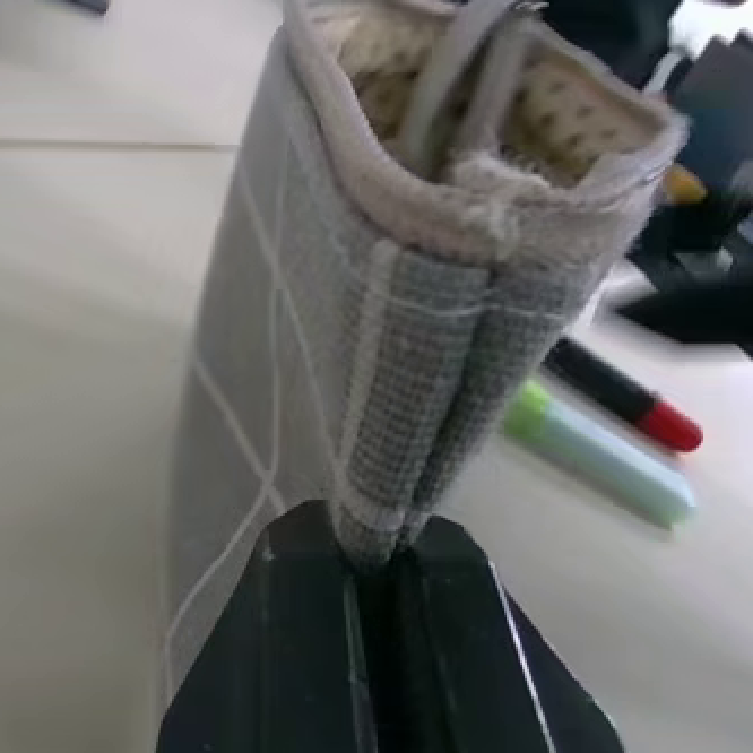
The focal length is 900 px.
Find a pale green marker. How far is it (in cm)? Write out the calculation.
Location: (591, 453)
Opposite edges: (587, 483), (617, 435)
Apparent size = √((617 − 587)² + (483 − 435)²) = 57 px
Physical size ≈ 2.3 cm
Distance = focal length × physical size ÷ apparent size = 900 × 2.3 ÷ 57 = 36.3 cm
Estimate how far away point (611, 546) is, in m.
0.31
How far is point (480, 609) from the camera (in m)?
0.07
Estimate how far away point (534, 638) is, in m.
0.07
